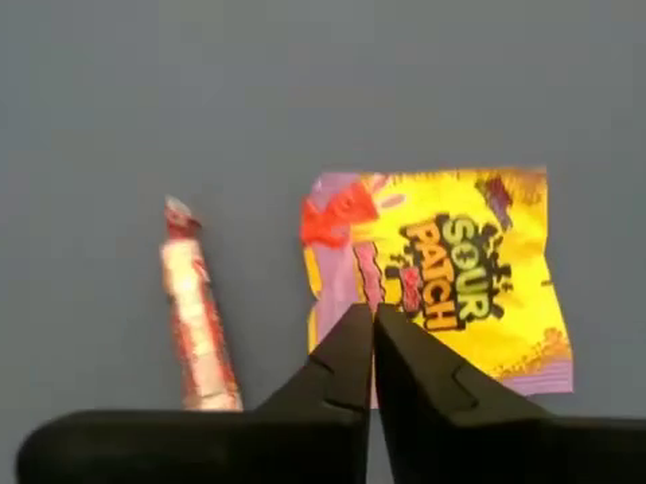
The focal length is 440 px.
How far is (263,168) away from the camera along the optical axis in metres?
0.15

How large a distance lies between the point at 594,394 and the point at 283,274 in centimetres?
10.7

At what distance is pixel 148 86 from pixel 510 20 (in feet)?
0.45

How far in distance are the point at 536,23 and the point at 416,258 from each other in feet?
0.34

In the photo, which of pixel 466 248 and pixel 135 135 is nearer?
pixel 466 248

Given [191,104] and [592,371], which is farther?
[191,104]

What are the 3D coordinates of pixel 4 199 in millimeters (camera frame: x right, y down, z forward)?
(-110, -15, 152)

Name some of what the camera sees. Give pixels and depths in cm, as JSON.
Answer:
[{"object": "yellow packet", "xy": [446, 280], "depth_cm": 13.4}]

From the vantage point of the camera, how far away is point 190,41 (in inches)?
6.39

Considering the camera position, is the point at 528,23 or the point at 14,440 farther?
the point at 528,23

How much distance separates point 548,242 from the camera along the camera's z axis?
14.5 cm

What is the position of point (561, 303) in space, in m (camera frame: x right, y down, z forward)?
(0.079, 0.020, 0.141)

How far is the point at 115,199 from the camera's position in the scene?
151 mm

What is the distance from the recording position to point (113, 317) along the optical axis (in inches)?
5.65

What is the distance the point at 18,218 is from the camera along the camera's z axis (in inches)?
5.93

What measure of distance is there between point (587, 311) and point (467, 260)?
4.6 centimetres

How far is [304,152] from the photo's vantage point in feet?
0.50

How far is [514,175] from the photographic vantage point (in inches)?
5.45
